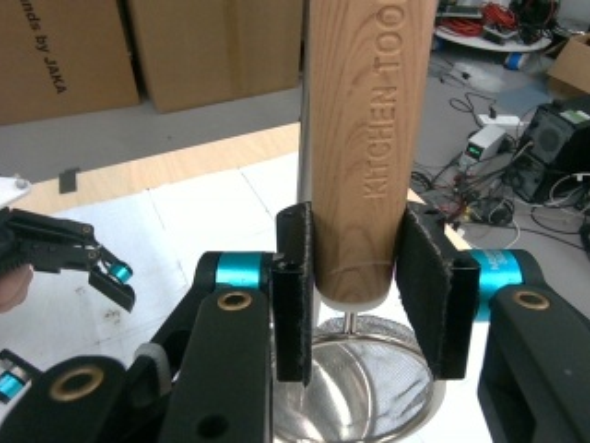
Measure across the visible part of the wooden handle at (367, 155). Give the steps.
Physical span ≈ 2.3 cm
Endpoints: (311, 154), (411, 156)
Apparent span = √((411 - 311)² + (156 - 154)²) = 100 px
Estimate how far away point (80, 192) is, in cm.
54.3
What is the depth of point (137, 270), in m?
0.441
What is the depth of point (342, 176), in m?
0.091
